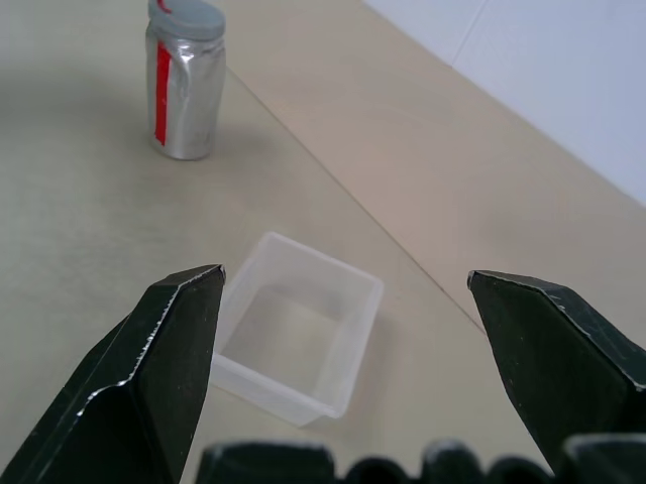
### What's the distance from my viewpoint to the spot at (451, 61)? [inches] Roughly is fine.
25

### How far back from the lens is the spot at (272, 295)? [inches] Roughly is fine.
10

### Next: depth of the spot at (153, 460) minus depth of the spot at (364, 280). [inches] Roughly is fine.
-8

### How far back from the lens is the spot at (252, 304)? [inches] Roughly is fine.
10

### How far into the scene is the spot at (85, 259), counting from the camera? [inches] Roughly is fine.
9

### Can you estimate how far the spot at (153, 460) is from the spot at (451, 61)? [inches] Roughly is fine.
28

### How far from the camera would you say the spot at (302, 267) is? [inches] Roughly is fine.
10

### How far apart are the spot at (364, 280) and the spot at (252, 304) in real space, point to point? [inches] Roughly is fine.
3

